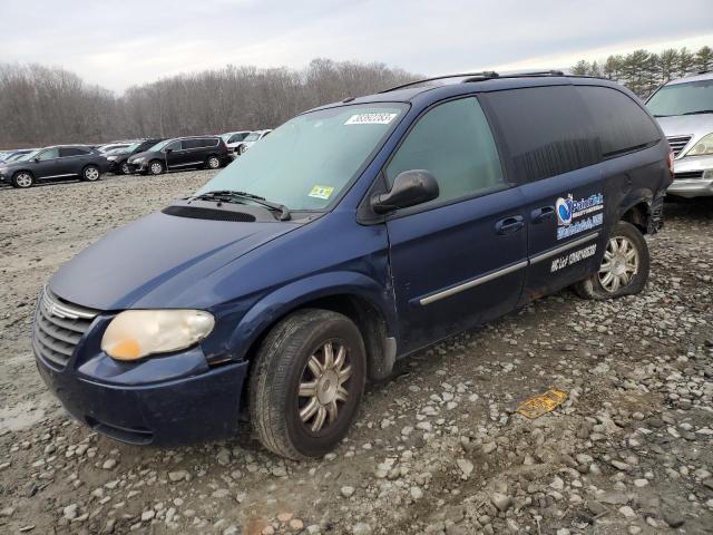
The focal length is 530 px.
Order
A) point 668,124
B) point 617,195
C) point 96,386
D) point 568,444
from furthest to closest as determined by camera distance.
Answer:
1. point 668,124
2. point 617,195
3. point 568,444
4. point 96,386

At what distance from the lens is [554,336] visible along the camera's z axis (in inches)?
154

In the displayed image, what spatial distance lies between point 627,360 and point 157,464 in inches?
116

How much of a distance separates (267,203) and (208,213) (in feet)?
1.18

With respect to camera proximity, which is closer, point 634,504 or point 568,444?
point 634,504

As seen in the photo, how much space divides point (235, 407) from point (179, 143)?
74.3ft

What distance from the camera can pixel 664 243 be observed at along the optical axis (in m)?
6.09

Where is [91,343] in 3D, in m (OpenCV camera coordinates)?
(-1.14, 0.33, 2.29)

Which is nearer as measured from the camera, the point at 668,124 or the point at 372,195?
the point at 372,195

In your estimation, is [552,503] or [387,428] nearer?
[552,503]

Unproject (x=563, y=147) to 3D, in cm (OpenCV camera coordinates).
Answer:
(145, -84, 371)

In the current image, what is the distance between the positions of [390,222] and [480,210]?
0.66 meters

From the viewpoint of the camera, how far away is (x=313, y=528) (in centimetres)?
225

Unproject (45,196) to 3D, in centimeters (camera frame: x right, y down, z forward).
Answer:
(-947, -215, 1611)

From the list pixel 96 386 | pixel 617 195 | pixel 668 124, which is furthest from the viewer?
pixel 668 124

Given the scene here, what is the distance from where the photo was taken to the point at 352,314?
287 cm

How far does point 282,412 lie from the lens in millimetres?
2414

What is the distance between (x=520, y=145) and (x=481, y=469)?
2040 millimetres

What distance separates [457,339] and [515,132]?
1516 millimetres

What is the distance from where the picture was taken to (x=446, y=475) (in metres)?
2.52

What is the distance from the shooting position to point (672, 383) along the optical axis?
10.5 ft

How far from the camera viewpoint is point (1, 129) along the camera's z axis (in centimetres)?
7800

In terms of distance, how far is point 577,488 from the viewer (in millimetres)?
2381
